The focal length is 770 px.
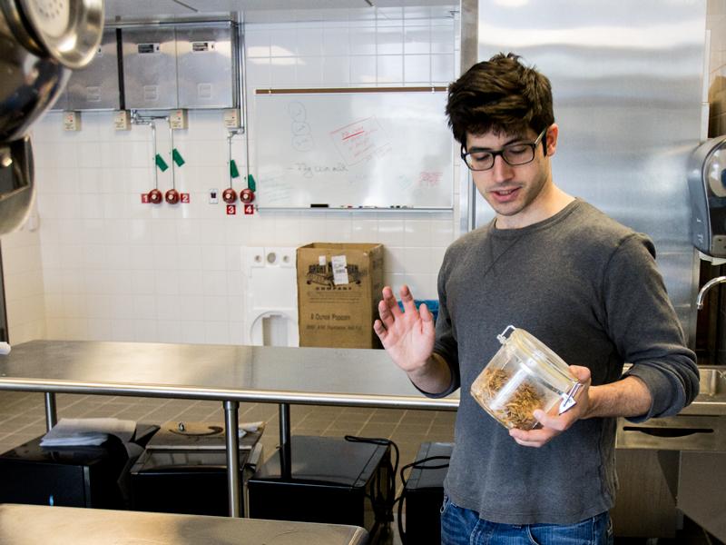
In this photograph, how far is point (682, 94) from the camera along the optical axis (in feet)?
9.06

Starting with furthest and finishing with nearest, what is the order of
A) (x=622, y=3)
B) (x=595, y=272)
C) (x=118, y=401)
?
(x=118, y=401) > (x=622, y=3) > (x=595, y=272)

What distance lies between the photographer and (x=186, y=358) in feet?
8.36

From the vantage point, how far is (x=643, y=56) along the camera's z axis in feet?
9.00

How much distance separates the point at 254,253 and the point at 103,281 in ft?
4.35

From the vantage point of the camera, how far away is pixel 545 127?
143 centimetres

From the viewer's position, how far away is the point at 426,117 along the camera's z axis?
5141 mm

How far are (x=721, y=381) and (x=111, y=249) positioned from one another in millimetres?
4450

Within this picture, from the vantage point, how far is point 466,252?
5.26 feet

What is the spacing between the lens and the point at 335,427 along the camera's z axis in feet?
14.6

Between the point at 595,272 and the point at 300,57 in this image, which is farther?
the point at 300,57

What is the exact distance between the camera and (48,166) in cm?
581

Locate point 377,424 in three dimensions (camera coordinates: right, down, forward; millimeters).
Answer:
(83, 892, 4512)

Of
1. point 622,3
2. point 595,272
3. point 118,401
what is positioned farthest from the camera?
point 118,401

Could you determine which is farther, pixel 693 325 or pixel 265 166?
pixel 265 166

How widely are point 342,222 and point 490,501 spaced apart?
4068 millimetres

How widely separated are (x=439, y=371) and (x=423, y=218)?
376 centimetres

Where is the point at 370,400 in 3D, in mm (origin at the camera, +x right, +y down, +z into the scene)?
(20, 337, 2033)

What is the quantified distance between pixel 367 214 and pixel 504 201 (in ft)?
12.9

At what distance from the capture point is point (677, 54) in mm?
2740

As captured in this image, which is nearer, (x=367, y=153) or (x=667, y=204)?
(x=667, y=204)

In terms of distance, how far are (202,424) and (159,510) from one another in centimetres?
42

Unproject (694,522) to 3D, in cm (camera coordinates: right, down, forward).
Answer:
(106, 80, 245)
